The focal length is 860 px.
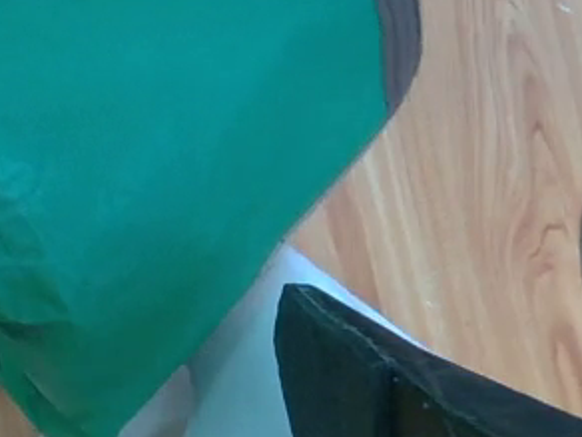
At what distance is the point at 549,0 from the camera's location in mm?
393

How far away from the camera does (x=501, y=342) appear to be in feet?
1.175

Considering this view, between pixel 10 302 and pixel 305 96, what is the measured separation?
2.85 inches

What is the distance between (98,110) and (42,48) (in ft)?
0.046

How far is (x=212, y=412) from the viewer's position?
180 mm

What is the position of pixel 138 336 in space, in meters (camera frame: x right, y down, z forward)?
(-0.027, 0.021, 0.150)

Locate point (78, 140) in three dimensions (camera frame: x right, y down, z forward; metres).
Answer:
(-0.034, -0.013, 0.136)

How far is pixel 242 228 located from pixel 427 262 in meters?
0.182

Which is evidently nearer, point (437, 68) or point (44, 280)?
point (44, 280)

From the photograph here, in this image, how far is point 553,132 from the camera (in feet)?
1.272

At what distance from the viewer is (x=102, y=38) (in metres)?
0.142

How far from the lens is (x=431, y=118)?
345 millimetres

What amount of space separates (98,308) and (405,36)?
0.096 meters

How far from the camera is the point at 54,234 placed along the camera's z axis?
13.2 centimetres

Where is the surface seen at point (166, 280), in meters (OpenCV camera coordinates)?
(-0.022, 0.011, 0.152)

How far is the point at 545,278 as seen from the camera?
1.234 feet

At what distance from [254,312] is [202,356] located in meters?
0.016

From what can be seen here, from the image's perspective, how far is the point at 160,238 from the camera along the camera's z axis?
14.8cm
